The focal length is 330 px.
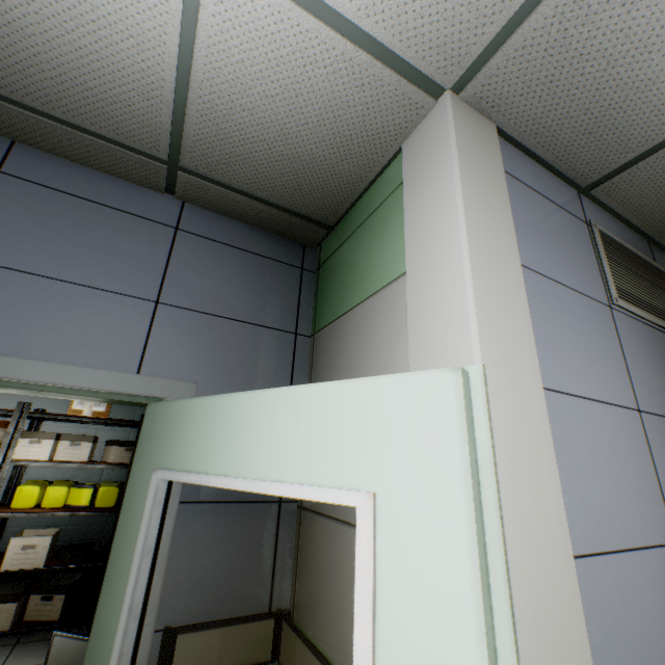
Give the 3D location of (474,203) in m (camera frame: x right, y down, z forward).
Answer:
(0.52, -0.47, 1.21)

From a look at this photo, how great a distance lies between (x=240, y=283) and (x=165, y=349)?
0.59 metres

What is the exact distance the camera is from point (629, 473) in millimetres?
1229

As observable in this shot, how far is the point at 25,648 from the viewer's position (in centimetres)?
323

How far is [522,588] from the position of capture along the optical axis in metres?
0.79

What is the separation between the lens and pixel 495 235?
121 centimetres

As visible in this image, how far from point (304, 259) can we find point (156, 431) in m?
1.44

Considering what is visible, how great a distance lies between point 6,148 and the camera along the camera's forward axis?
1.68 metres

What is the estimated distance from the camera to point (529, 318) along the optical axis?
115 cm

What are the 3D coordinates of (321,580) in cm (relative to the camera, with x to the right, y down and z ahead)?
(-5, 110, 147)

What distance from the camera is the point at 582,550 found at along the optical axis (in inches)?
38.5

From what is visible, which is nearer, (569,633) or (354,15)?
(569,633)

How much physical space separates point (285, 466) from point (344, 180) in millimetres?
1523

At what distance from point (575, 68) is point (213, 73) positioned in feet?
4.65

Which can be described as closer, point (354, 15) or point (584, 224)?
point (354, 15)

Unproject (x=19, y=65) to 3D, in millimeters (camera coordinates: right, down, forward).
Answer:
(-1288, -1096, 1367)

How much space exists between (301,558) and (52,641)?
1.89 metres

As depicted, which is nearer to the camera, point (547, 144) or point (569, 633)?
point (569, 633)

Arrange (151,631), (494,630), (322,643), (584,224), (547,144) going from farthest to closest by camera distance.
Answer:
(584,224) → (547,144) → (322,643) → (151,631) → (494,630)

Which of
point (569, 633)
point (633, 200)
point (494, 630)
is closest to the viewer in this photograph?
point (494, 630)

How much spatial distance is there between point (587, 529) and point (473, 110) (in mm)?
1624

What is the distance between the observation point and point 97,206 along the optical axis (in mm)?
1804

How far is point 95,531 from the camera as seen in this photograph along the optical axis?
13.8 ft
